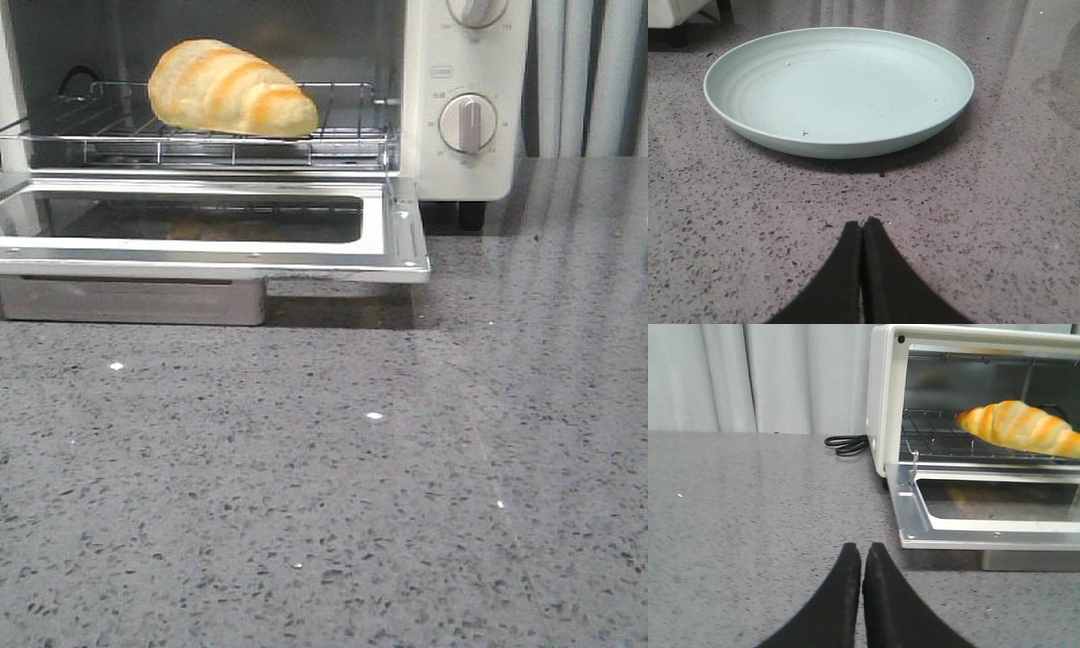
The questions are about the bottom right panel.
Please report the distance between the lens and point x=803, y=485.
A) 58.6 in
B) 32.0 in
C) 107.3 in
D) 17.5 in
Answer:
D)
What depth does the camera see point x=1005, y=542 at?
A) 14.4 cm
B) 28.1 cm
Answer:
B)
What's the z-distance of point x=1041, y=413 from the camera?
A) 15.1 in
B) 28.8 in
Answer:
A)
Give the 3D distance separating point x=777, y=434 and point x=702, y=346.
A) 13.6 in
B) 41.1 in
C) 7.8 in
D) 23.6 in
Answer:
C)
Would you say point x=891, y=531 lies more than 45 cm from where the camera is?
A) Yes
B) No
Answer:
B)
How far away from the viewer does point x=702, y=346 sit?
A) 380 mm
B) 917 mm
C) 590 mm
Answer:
C)
